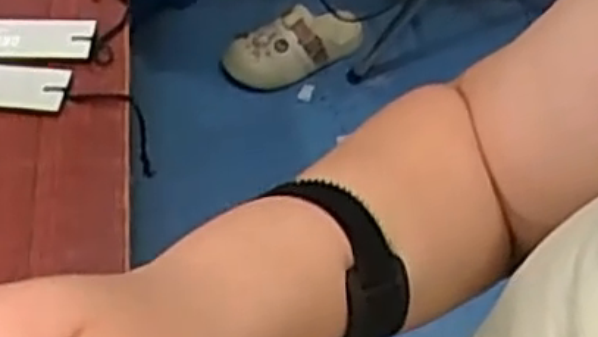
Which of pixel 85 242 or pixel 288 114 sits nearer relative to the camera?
pixel 85 242

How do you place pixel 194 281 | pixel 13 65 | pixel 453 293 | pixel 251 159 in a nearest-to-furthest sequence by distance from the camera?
pixel 194 281 → pixel 453 293 → pixel 13 65 → pixel 251 159

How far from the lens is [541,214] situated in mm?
392

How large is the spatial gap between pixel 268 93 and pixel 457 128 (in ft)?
3.72

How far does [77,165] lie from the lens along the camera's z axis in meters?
0.52

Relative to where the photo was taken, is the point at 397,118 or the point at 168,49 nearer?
the point at 397,118

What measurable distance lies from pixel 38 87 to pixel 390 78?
1.10 meters

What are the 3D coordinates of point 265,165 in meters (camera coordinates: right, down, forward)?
(-0.053, -0.005, 1.449)

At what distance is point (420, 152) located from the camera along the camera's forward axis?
0.39 meters

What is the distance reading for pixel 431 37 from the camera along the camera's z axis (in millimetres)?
1638

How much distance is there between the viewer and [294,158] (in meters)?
1.46

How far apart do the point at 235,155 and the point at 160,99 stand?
0.515ft

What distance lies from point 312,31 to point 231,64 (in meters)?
0.14

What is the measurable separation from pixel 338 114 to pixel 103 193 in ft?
3.34

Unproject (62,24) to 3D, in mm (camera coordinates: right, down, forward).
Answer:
(-150, -91, 588)

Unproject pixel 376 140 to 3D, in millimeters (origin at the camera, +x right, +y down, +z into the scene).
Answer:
(34, -12, 398)

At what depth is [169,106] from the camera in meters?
1.49

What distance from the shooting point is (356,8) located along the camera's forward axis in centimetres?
170.3

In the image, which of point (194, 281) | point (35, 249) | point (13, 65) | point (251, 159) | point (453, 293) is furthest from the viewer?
point (251, 159)

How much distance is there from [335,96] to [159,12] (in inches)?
13.69

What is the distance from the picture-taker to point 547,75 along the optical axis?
0.38 meters

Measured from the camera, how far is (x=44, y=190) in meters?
0.51

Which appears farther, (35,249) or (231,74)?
(231,74)
